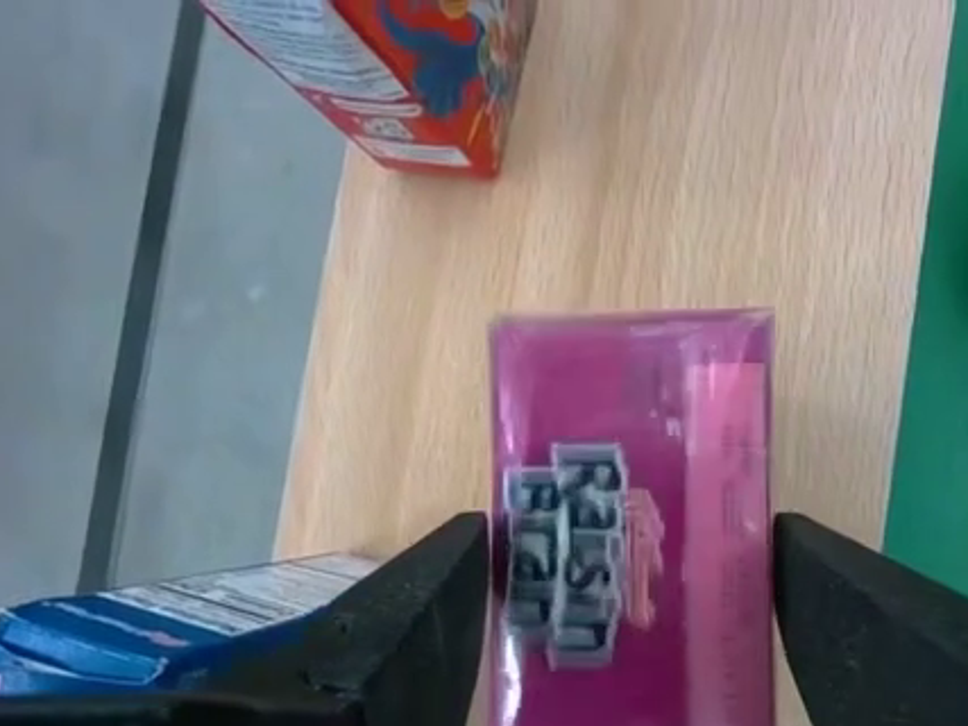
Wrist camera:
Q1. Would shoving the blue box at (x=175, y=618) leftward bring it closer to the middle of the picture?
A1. no

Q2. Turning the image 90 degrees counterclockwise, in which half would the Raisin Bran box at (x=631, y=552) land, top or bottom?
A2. top

